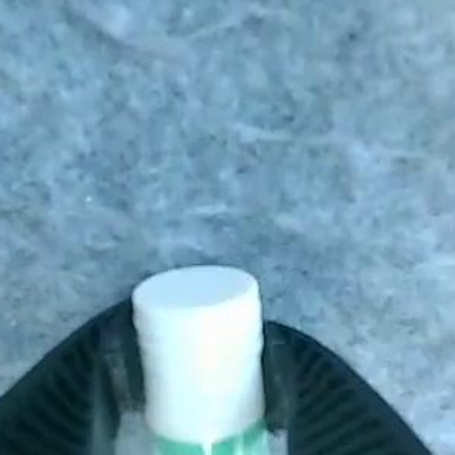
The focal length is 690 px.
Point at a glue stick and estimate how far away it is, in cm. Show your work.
Location: (198, 315)
Endpoints: (146, 421), (262, 414)
Apparent size = √((262 - 146)² + (421 - 414)²) = 116 px
Actual size ≈ 1.9 cm
Distance from the camera = focal length × actual size / apparent size = 690 × 1.9 / 116 = 11.3 cm
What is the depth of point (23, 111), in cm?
11.1
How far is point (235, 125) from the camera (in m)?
0.11
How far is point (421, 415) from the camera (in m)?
0.13
